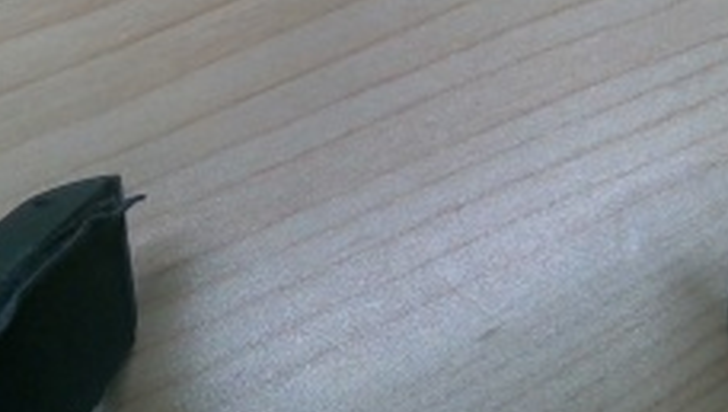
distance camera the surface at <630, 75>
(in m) 0.125
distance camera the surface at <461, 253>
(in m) 0.113
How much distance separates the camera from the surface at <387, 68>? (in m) 0.126
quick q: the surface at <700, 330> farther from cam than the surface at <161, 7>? no
